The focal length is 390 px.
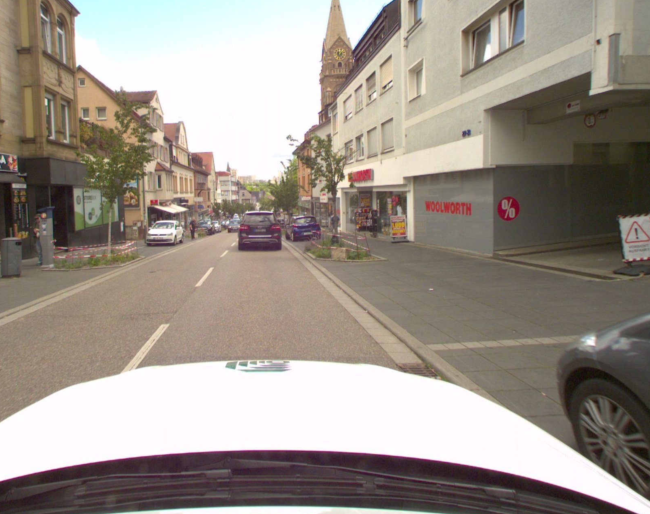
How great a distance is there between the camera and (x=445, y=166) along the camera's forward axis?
13.9 metres

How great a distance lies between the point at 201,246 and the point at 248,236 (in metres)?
5.35

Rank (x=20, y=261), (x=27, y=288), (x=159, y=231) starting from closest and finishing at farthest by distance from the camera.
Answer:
(x=27, y=288), (x=20, y=261), (x=159, y=231)

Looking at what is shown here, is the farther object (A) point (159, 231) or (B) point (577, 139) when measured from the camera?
(A) point (159, 231)

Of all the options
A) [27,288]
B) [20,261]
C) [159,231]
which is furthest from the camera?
[159,231]

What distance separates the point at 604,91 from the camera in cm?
800

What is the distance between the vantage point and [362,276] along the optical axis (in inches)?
378

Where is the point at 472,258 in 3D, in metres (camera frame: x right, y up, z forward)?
(3.94, 0.03, 11.95)

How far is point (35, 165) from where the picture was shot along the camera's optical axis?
13021 millimetres

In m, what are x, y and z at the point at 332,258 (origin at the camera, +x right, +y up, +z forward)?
(0.15, -0.01, 13.06)

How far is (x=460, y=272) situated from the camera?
383 inches

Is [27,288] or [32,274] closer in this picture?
[27,288]

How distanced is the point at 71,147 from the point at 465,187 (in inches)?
622

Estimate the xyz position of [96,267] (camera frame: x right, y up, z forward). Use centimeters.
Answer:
(-726, -37, 1155)

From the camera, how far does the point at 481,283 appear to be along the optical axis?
8.36 m

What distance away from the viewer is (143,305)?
6571 mm

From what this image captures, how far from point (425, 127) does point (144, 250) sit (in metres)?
13.5

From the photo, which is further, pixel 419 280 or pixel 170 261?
pixel 170 261

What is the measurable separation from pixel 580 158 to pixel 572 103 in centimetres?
426

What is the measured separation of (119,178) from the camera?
13.2 m

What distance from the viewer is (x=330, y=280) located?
9287 millimetres

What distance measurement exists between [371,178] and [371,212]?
6.90ft

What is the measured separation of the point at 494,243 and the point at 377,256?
321 cm
